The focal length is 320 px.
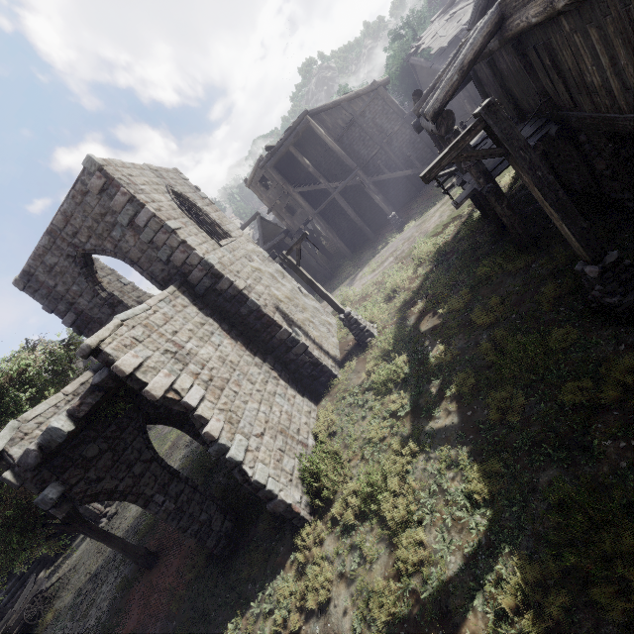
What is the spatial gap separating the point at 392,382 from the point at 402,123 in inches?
878

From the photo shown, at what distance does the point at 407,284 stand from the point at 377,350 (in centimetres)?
438

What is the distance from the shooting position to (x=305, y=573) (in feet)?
23.9

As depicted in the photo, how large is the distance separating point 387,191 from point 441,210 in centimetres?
882

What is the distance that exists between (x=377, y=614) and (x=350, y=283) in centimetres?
1765

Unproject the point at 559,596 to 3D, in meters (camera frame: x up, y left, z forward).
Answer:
(-3.52, -3.05, 3.99)

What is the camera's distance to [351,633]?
5.87m

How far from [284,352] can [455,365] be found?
6.21 m

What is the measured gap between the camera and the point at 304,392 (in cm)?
1245

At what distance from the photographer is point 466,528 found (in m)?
5.63

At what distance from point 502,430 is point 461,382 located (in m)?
1.79

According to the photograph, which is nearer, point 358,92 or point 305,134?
point 358,92

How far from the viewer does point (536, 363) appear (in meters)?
6.72

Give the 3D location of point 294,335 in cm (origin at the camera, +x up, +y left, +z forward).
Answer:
(-70, 85, 1205)

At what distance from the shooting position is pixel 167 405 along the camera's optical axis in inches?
306

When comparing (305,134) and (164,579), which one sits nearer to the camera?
(164,579)

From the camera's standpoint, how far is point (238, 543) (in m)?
9.57

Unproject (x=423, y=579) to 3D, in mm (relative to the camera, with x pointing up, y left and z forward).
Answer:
(-4614, -1875, 5582)

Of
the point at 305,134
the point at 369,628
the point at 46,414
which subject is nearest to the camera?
the point at 369,628

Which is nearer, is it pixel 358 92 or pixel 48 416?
pixel 48 416

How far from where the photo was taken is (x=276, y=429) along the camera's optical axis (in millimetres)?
9688

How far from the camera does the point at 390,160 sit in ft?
83.4

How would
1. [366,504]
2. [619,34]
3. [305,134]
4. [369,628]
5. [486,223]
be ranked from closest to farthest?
1. [619,34]
2. [369,628]
3. [366,504]
4. [486,223]
5. [305,134]
